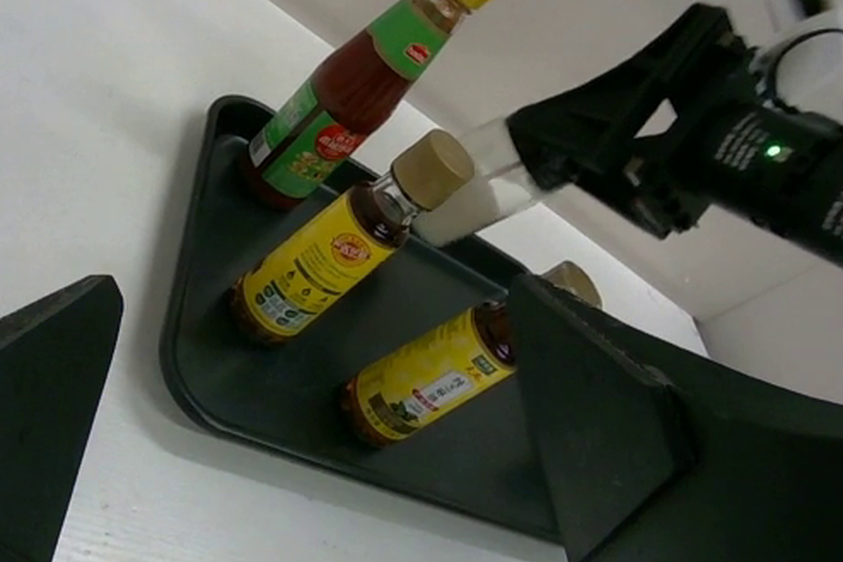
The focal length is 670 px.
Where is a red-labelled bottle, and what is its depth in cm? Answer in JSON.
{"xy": [354, 91], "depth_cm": 37.7}
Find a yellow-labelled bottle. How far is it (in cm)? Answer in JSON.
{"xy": [304, 275], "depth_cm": 32.7}
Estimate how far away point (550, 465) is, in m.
0.12
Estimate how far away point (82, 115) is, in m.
0.38
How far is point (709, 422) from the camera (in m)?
0.07
